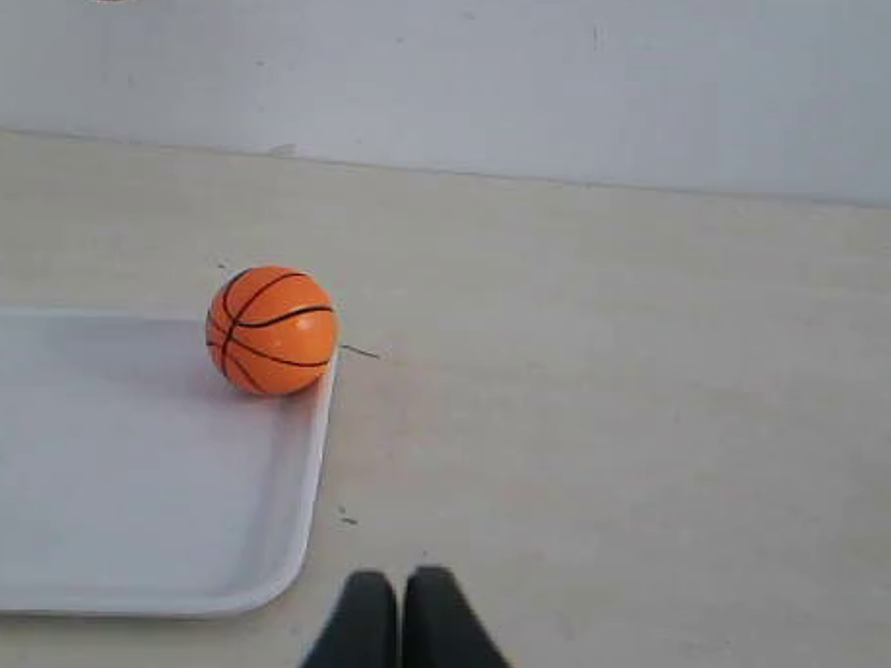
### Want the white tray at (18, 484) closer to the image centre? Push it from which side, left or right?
Left.

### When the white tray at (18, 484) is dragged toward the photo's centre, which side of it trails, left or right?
Left.

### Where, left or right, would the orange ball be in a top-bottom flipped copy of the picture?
Left.

